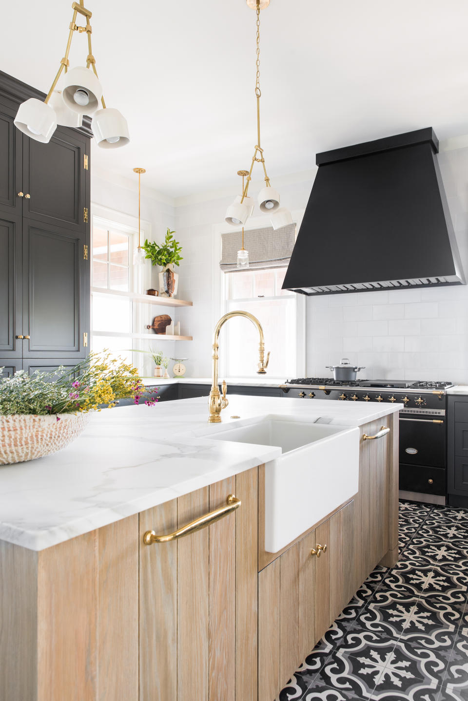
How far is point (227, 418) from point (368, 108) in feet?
8.88

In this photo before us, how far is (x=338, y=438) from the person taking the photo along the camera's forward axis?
1575 mm

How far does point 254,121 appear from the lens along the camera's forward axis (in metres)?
3.62

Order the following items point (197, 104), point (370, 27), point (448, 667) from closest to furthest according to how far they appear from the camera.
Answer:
point (448, 667), point (370, 27), point (197, 104)

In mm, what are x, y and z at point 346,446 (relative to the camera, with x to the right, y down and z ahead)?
(389, 331, 1651)

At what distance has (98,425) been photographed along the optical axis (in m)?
1.62

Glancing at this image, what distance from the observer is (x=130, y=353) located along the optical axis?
495 centimetres

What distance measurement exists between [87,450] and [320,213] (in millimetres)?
3458

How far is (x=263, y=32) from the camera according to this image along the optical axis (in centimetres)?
263

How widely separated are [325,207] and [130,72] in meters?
1.89

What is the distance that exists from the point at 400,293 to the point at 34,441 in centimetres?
370

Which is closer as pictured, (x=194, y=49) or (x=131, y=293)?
(x=194, y=49)

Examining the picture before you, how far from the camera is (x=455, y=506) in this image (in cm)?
341

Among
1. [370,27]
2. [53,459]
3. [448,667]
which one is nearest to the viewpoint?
[53,459]

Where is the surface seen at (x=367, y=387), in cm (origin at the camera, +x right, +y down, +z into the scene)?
(104, 29, 373)

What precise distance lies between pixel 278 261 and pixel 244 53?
2143 millimetres

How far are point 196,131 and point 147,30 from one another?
3.87ft

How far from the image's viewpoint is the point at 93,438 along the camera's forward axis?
54.7 inches

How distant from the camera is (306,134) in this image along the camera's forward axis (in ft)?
12.6

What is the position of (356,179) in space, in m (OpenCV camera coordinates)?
(1.03, -1.43, 4.01)

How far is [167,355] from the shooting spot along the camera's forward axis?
538 centimetres

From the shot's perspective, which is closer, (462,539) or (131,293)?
(462,539)

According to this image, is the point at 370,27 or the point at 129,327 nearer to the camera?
the point at 370,27
